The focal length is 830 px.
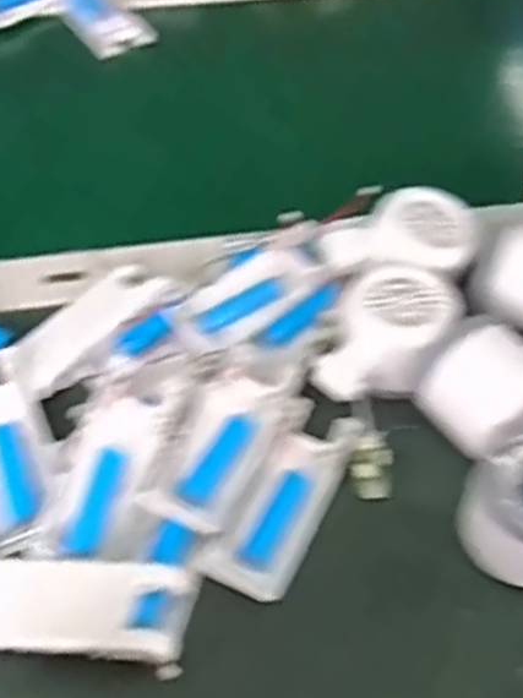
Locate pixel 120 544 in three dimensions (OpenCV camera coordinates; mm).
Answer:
(-66, 91, 397)

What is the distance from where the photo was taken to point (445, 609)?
0.388 meters

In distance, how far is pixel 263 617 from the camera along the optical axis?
38.7 cm

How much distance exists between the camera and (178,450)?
421 mm

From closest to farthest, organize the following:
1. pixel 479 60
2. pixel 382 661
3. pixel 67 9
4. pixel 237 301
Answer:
pixel 382 661, pixel 237 301, pixel 67 9, pixel 479 60

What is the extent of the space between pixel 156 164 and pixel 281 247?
16.48 inches

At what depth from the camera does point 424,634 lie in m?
0.383

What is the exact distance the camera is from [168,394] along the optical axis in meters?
0.435

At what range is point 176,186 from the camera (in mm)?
887

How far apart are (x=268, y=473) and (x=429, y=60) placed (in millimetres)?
551

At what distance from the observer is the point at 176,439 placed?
0.425 metres

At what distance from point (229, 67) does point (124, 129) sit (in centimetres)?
12.6

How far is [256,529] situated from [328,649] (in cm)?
6.2

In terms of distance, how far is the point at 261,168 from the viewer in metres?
0.855

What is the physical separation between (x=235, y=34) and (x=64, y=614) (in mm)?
588

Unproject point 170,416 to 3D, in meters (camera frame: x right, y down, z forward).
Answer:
(-0.046, 0.034, 0.430)

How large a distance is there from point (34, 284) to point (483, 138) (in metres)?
0.527

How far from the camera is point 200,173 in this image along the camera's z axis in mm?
874

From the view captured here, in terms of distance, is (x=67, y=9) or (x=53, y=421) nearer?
(x=53, y=421)

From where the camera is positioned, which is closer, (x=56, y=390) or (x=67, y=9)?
(x=56, y=390)

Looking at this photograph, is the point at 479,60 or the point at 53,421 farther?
the point at 479,60

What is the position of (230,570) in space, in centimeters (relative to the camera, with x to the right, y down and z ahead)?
(-1.4, 10.2, 39.2)

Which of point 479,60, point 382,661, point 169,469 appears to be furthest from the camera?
point 479,60
